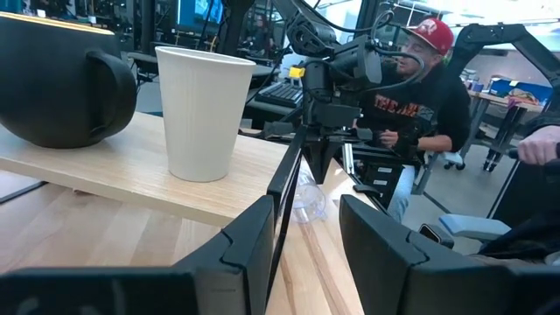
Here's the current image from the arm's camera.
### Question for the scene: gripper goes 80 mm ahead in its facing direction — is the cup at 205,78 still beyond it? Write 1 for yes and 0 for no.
1

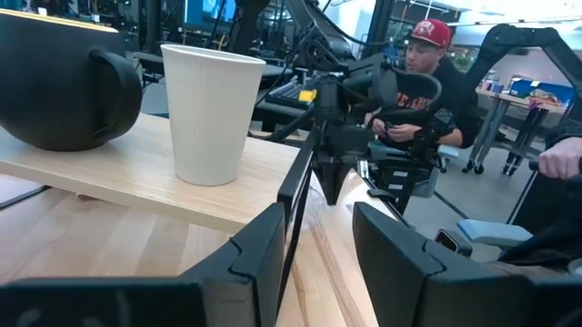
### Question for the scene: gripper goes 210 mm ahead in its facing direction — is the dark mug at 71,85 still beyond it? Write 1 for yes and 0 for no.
0

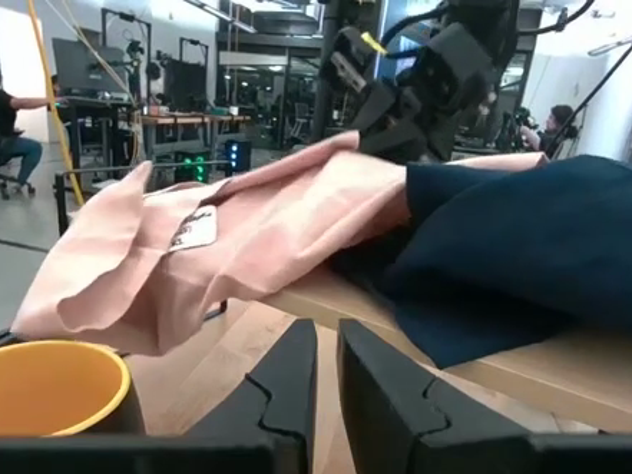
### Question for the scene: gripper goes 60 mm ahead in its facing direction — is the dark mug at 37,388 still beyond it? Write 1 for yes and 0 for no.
1

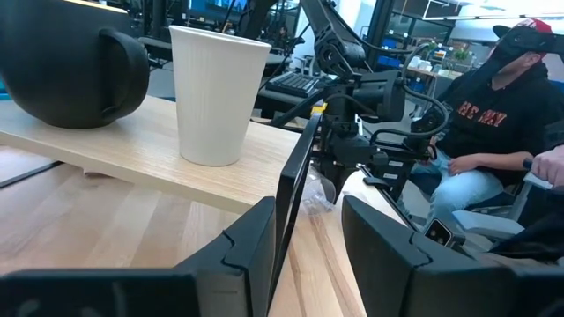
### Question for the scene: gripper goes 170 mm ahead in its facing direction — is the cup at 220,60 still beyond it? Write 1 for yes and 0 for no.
0

